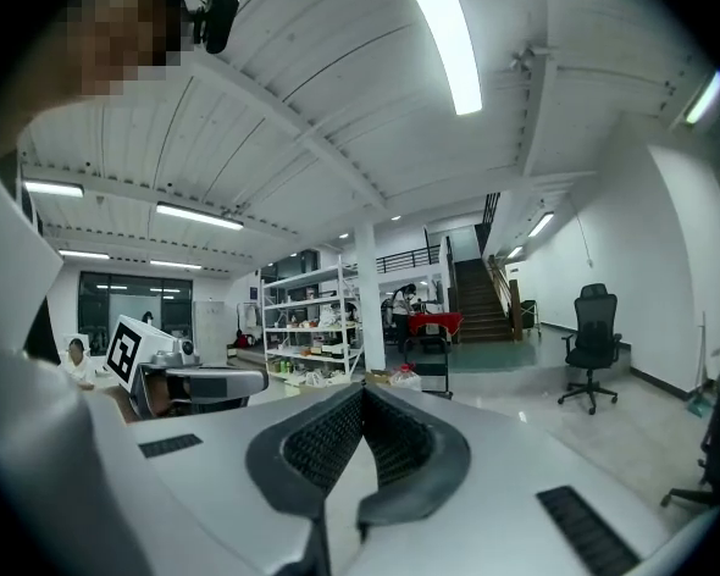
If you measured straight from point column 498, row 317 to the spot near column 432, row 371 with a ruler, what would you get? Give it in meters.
3.22 m
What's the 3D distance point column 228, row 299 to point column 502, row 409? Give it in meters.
7.06 m
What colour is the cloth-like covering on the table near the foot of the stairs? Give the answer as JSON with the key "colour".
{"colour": "red"}
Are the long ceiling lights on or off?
They are on.
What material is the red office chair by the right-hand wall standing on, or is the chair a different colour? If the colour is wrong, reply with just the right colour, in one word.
Black
